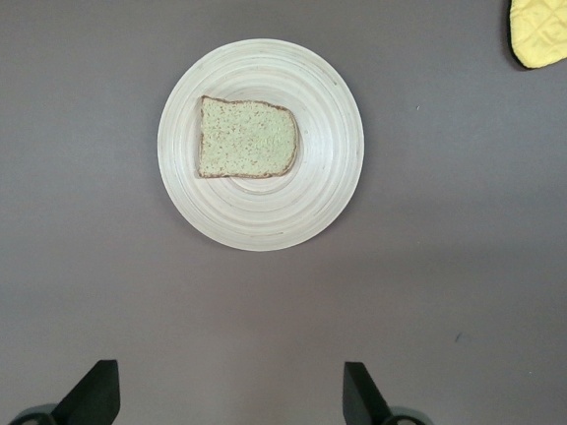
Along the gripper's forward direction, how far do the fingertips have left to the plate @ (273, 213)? 17 inches
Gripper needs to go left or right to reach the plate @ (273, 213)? right
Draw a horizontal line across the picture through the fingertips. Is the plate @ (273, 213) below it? no
